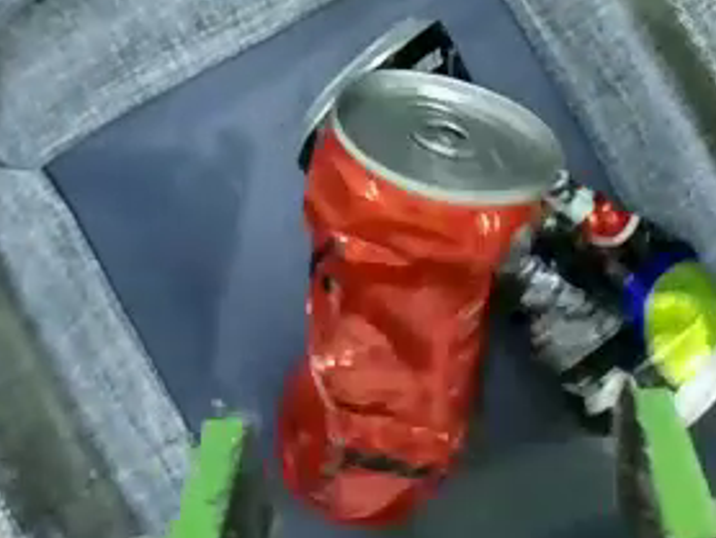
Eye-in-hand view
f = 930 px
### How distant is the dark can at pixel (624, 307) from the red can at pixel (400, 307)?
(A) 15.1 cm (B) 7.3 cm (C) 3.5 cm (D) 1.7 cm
(B)

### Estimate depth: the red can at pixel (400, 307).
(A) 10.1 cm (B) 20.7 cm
(B)

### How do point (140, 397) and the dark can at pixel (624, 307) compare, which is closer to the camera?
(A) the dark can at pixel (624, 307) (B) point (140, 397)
(A)

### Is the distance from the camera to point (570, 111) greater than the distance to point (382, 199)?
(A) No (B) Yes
(B)

